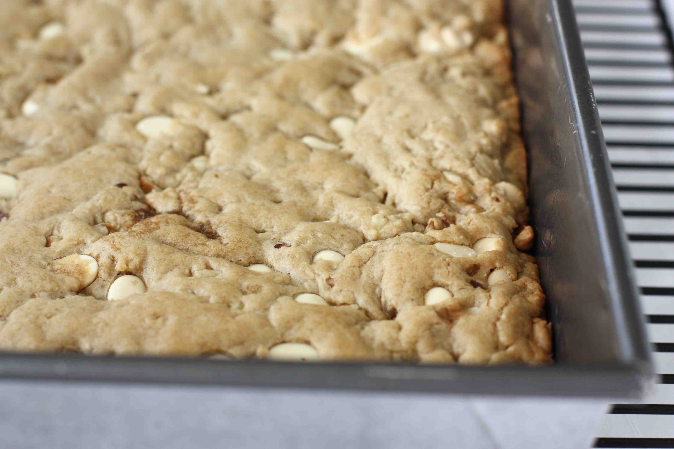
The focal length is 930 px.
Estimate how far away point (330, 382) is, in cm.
18.0
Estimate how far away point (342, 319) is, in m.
0.22
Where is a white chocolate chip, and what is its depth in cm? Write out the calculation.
Pixel: (293, 352)
Endpoints: (269, 351), (317, 352)
Apparent span = √((317 - 269)² + (352 - 351)²) = 48 px
Physical span ≈ 1.1 cm
Depth = focal length × physical span / apparent span = 930 × 1.1 / 48 = 21.3 cm
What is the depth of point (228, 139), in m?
0.27
